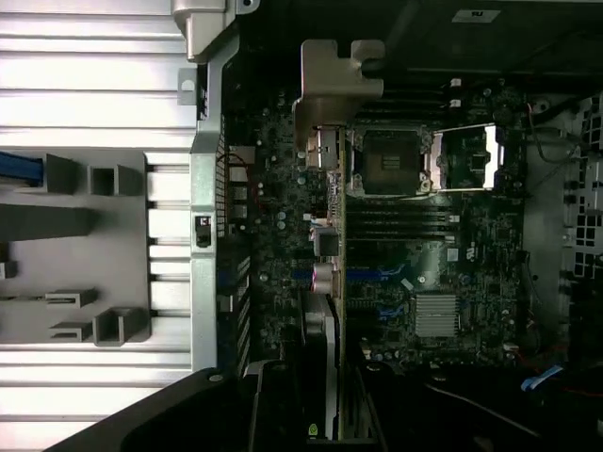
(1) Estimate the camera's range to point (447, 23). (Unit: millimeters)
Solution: 279 millimeters
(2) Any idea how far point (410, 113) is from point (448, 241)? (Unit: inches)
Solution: 5 inches
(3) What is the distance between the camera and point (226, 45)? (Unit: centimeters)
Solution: 24 centimeters
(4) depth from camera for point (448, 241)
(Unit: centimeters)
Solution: 38 centimeters
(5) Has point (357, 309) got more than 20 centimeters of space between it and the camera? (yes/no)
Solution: yes
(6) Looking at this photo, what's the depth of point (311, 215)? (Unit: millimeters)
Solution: 368 millimeters
